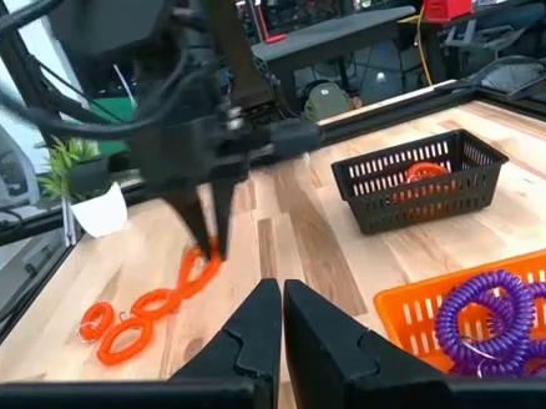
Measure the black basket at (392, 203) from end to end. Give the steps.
Physical size: about 15.0 cm
Edge pixels: (347, 201), (507, 159)
Size in pixels = sqrt((507 - 347)^2 + (201 - 159)^2) = 165 px
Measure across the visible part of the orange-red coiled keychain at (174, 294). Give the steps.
Physical size: about 14.0 cm
Edge pixels: (103, 336), (218, 269)
Size in pixels = sqrt((218 - 103)^2 + (336 - 269)^2) = 133 px
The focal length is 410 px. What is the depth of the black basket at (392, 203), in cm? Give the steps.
Distance = focal length * physical size / size in pixels = 410 * 15.0 / 165 = 37.3 cm
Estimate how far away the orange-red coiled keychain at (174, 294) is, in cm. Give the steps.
Distance = focal length * physical size / size in pixels = 410 * 14.0 / 133 = 43.2 cm
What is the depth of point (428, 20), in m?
2.240
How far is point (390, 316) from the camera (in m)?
0.260
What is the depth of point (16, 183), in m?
3.040
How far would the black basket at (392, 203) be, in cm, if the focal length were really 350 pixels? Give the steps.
Distance = focal length * physical size / size in pixels = 350 * 15.0 / 165 = 31.8 cm
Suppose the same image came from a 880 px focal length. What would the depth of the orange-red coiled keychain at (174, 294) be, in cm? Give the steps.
Distance = focal length * physical size / size in pixels = 880 * 14.0 / 133 = 92.6 cm
